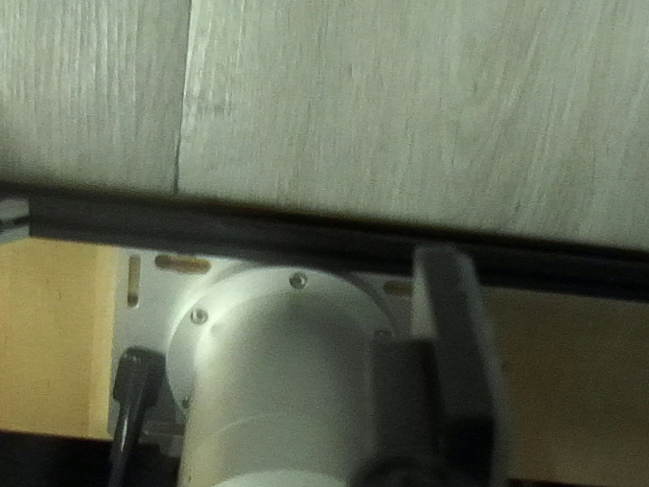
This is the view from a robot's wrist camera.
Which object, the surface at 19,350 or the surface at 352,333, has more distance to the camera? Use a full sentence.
In this photo, of the surface at 19,350 and the surface at 352,333, the more distant one is the surface at 19,350.
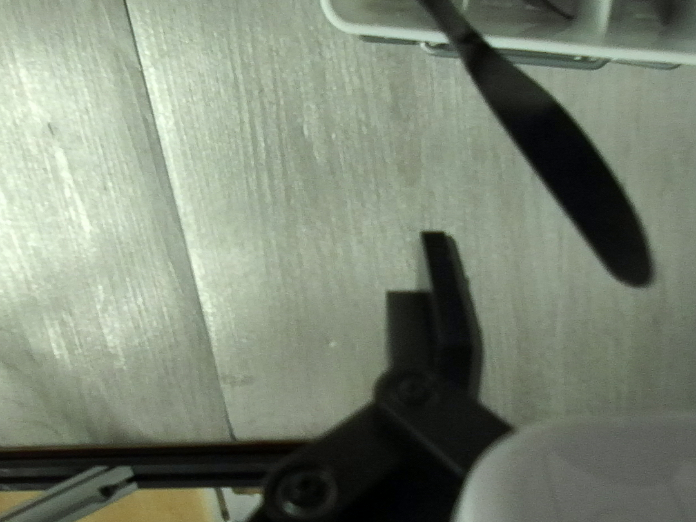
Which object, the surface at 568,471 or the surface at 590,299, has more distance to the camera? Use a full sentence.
In this photo, of the surface at 568,471 and the surface at 590,299, the more distant one is the surface at 590,299.
